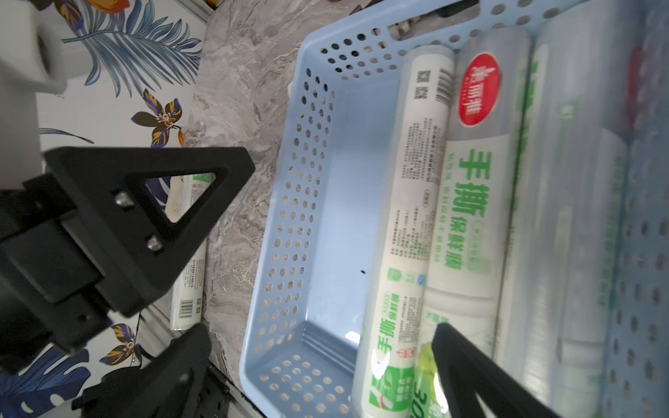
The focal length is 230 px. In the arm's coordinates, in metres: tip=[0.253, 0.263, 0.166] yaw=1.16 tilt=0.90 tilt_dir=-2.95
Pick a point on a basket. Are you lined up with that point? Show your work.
Basket: pixel (319, 241)
Spot straight below the gripper: (411, 304)
Gap right in the image ≈ -0.122 m
Gap up in the image ≈ 0.056 m
Image right, in the arm's axes = (cos(yaw), sin(yaw)) = (cos(1.16), sin(1.16)) = (0.399, 0.917)
Image up, in the arm's axes = (-sin(yaw), cos(yaw)) = (-0.917, 0.399)
Move = gap right × image right + gap up × image up = -0.122 × (0.399, 0.917) + 0.056 × (-0.917, 0.399) = (-0.100, -0.090) m
New position = tip + move = (0.253, 0.263) + (-0.100, -0.090) = (0.153, 0.173) m
Distance to move = √((-0.100)² + (-0.090)²) = 0.135 m
Lined up (within 0.02 m)? 0.135 ≥ 0.02, so no
